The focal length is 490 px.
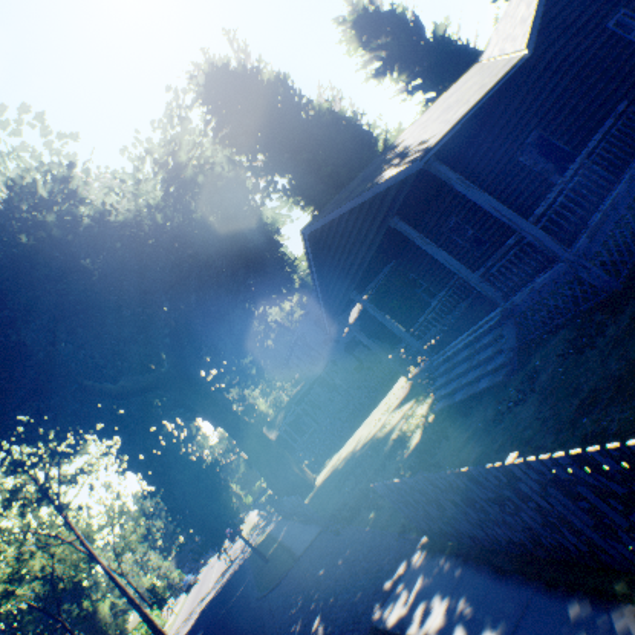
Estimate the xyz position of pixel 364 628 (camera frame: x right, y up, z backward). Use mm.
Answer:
(674, -4933, -8750)

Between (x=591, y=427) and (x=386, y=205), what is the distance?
7137mm

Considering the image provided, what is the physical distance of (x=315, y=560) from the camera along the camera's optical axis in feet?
51.1

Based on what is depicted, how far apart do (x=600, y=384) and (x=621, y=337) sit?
1.11 meters

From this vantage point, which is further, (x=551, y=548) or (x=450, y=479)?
(x=450, y=479)

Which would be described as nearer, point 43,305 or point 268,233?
point 43,305

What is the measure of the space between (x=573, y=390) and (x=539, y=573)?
3.75 m

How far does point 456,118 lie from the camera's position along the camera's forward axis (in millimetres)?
10585

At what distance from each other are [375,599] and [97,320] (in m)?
18.9

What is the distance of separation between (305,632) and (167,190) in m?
20.1

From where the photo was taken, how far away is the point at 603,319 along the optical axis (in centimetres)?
985

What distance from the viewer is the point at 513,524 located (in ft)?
19.0

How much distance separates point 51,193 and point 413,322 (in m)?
20.3

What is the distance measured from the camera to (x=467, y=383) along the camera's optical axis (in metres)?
15.1

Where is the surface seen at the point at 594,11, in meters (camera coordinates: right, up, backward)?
(7.34, 8.26, -13.23)

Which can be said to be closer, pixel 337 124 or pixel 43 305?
pixel 43 305

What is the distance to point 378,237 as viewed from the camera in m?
13.9

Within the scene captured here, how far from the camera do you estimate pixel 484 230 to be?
60.5ft

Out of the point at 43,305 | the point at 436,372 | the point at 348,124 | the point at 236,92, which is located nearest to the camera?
the point at 436,372

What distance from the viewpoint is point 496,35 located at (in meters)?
16.6

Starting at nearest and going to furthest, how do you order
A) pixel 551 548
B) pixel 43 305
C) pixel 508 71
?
pixel 551 548 < pixel 508 71 < pixel 43 305

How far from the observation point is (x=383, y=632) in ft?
25.9

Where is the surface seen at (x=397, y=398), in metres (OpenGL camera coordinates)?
(4.07, -4.16, -27.88)
